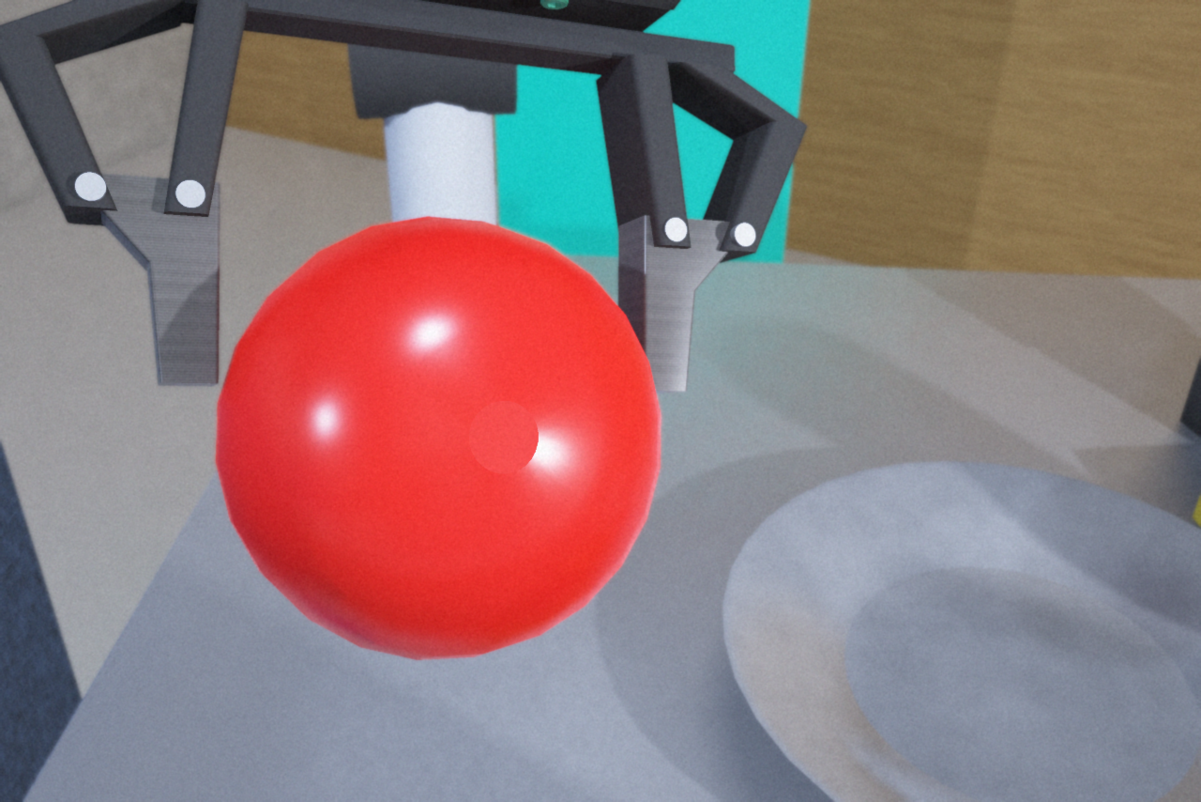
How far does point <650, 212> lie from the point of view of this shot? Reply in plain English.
From the viewpoint of this photo, point <650, 212> is 22.8 cm away.
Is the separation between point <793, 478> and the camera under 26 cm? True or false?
false
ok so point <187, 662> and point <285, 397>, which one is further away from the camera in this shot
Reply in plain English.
Of the two, point <187, 662> and point <285, 397>, the farther is point <187, 662>.
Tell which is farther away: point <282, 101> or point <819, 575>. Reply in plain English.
Seen from the camera, of point <282, 101> and point <819, 575> the further one is point <282, 101>.
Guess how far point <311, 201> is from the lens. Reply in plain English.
The camera is separated from point <311, 201> by 317.1 cm.
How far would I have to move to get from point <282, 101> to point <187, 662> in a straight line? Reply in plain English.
The distance from point <282, 101> to point <187, 662> is 331.9 cm.
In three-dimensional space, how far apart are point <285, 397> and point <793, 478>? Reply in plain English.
Straight-line distance, point <285, 397> to point <793, 478>: 38.1 cm.
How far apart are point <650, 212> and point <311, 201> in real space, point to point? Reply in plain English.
A straight line from point <650, 212> to point <311, 201> would be 308.6 cm long.
